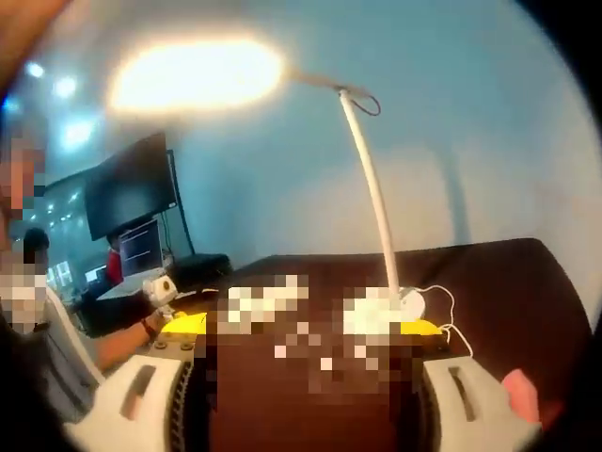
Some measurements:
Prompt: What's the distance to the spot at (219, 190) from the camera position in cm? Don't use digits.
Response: One hundred thirty-eight centimetres.

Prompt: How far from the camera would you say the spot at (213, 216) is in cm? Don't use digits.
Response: One hundred fifty-eight centimetres.

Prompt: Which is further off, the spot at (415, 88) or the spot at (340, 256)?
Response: The spot at (340, 256).

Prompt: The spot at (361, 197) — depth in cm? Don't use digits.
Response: Sixty-six centimetres.

